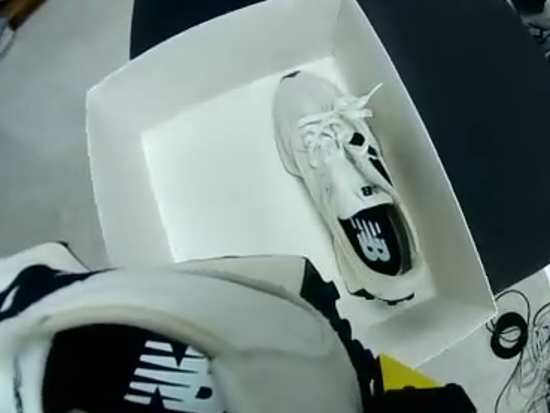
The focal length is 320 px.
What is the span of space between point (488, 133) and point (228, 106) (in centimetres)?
37.1

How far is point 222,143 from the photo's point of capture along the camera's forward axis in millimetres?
413

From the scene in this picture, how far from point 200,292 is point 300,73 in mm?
332

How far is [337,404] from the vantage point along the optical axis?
0.237 ft

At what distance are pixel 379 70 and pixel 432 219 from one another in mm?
163

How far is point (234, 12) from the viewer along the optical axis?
0.937ft

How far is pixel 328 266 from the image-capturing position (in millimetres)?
369

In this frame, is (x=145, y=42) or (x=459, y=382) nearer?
(x=145, y=42)

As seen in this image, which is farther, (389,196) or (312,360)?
(389,196)

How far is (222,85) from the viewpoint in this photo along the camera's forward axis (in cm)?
40.6

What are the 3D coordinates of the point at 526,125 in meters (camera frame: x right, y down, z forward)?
(0.378, -0.143, 0.363)

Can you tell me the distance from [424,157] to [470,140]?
0.601 ft

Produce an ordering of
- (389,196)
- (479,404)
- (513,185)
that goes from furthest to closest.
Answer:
(479,404), (513,185), (389,196)

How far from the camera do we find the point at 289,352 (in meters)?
0.078

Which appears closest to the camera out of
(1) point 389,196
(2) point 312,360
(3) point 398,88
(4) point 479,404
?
(2) point 312,360

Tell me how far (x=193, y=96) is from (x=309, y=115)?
0.580ft

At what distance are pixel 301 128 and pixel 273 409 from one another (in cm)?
28.6

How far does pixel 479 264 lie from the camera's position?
217 millimetres

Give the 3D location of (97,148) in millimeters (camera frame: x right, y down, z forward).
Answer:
(-198, -68, 303)

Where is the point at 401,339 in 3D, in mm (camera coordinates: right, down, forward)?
(121, 131, 271)

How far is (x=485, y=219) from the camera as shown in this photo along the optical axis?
1.157 ft

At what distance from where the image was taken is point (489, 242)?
347 mm

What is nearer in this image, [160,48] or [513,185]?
[160,48]
